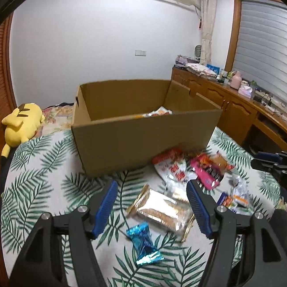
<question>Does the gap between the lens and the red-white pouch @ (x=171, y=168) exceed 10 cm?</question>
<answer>Yes</answer>
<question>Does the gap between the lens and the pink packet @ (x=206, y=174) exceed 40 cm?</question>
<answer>No</answer>
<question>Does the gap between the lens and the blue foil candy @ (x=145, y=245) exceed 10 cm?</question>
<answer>Yes</answer>
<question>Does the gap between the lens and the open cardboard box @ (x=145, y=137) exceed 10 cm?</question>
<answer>Yes</answer>
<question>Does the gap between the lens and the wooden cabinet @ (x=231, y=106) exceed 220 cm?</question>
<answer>No</answer>
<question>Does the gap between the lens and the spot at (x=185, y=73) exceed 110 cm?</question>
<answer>Yes</answer>
